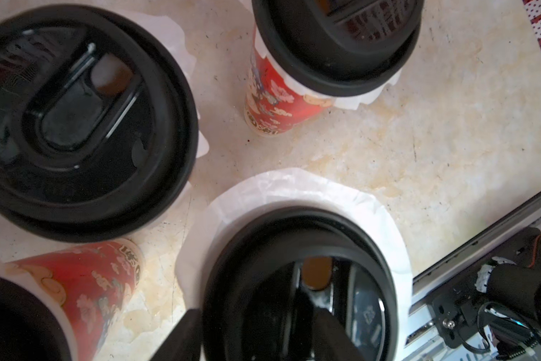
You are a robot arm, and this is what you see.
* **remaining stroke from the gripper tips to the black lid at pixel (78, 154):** 2 centimeters.
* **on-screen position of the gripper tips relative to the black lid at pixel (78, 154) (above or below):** Below.
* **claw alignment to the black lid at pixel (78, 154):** Left by 6 centimeters and up by 6 centimeters.
